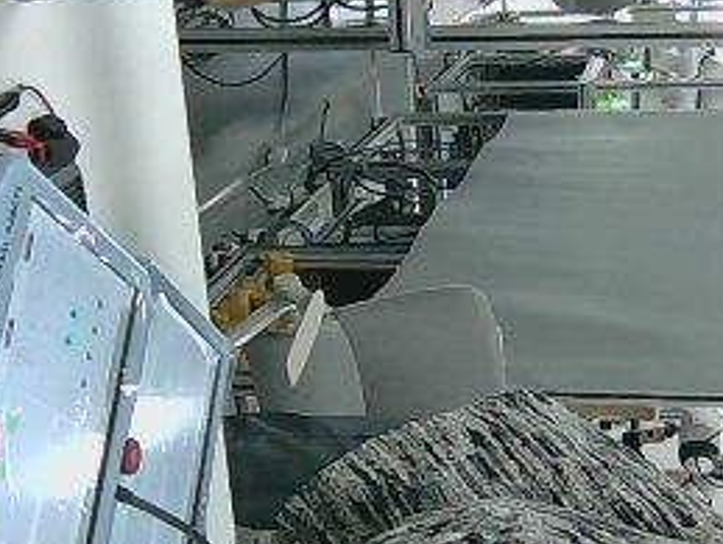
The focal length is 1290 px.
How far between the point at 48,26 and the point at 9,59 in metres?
0.060

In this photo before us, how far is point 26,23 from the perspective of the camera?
96.0 cm

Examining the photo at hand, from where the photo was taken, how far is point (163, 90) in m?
1.186

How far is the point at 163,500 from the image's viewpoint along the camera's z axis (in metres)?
1.068

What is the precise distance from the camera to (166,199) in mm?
1190

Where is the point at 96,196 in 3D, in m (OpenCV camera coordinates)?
(-0.211, -0.061, 1.058)

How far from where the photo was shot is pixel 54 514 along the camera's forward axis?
84.0cm

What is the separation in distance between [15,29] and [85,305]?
0.216 m

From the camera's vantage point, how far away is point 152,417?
3.429ft

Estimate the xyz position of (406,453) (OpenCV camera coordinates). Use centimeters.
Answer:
(5.3, 21.1, 150.5)

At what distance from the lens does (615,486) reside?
1471mm

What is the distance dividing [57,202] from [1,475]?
0.589ft

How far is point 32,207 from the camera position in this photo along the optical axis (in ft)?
2.700

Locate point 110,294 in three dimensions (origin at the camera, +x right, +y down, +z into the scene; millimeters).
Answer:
(-174, 16, 921)

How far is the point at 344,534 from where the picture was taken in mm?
1477
